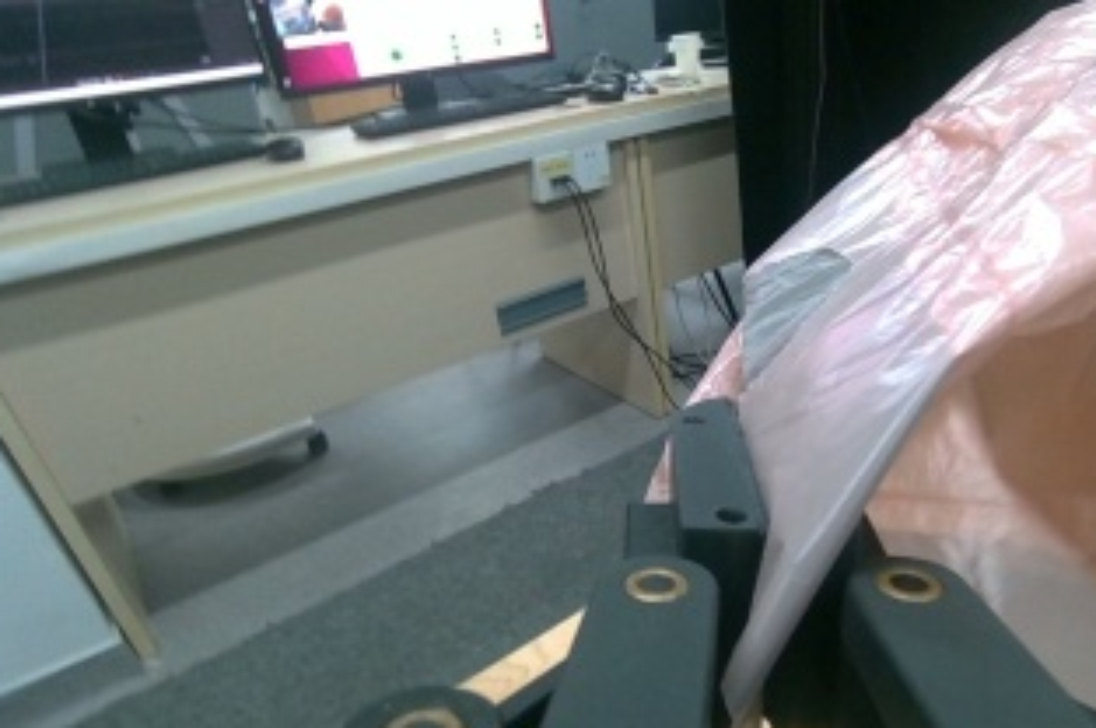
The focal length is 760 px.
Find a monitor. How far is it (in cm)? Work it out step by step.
Location: (341, 43)
Edge pixels: (264, 54), (551, 54)
Apparent size = 551 − 264 = 287 px
Real size ≈ 60.6 cm
Distance from the camera = focal length × real size ÷ apparent size = 760 × 60.6 ÷ 287 = 160.5 cm
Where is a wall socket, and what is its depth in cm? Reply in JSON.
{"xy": [579, 166], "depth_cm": 148.0}
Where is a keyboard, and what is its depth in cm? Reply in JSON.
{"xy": [64, 180], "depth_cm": 122.7}
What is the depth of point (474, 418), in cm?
196.4
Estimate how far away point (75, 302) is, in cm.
108.4
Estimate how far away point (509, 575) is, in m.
1.41
